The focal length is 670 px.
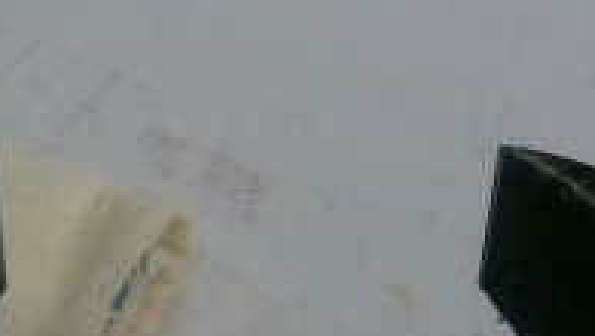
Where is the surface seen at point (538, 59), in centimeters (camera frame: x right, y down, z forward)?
(9.7, -4.5, 29.7)

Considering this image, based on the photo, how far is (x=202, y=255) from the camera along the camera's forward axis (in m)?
0.197

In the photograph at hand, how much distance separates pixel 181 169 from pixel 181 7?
3.93 inches

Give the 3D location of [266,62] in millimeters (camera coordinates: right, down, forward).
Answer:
(-13, -42, 270)

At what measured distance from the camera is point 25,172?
0.609ft

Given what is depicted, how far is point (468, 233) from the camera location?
8.71 inches

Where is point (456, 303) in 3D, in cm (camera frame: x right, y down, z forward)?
(4.4, 3.9, 20.1)

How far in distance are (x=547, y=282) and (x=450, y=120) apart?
6.68 inches

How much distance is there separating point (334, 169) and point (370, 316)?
0.057 metres

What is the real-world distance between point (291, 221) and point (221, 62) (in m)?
0.085

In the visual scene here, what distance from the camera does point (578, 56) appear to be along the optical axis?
30.3cm

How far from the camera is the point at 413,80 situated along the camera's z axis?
0.274 m

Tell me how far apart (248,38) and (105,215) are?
126mm

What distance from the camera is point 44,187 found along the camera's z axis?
0.183 metres

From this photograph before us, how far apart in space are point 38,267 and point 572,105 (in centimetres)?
20.9

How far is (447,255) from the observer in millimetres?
214

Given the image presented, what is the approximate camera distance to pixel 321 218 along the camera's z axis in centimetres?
21.6

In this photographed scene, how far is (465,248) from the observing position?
21.6cm
